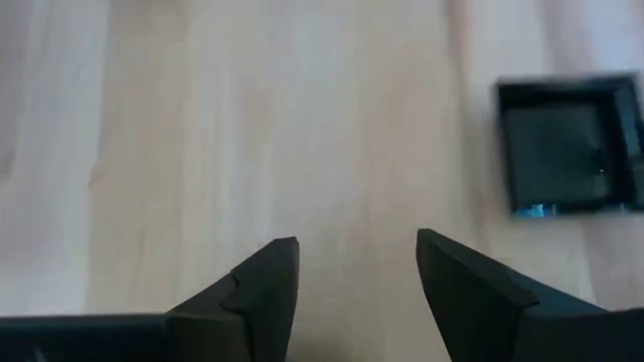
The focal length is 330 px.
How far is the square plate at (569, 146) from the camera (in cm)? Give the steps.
True span ≈ 6.1 cm
Edge pixels: (568, 77), (575, 212)
Apparent span = √((575 − 568)² + (212 − 77)²) = 135 px
Depth = focal length × true span ÷ apparent span = 330 × 6.1 ÷ 135 = 14.9 cm
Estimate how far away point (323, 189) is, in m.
0.154
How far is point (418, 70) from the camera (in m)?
0.163
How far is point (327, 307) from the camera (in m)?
0.143
